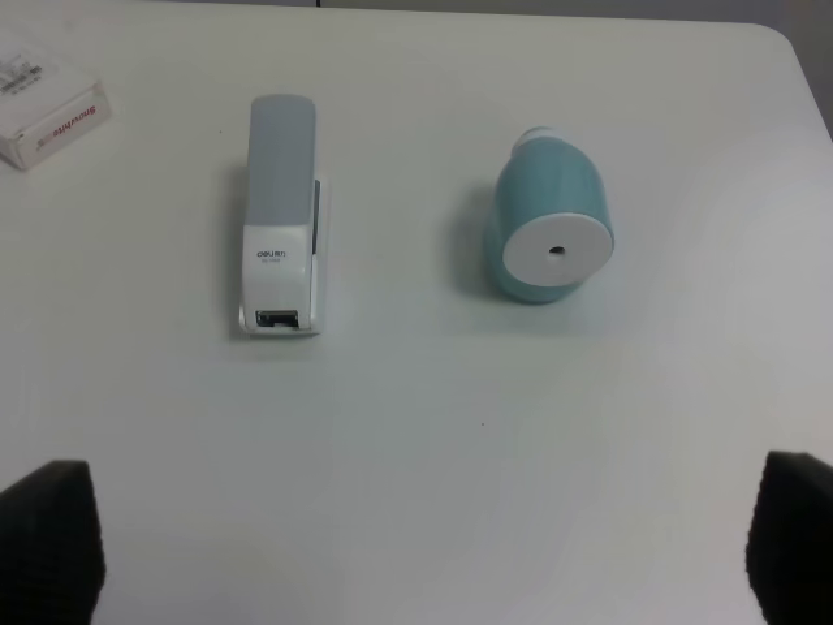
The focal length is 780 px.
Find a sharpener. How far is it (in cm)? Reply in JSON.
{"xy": [552, 218], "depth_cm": 40.0}
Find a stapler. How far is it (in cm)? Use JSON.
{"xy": [280, 215], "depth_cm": 43.1}
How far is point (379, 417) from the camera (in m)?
0.427
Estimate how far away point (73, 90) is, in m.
0.535
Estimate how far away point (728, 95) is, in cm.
59.8
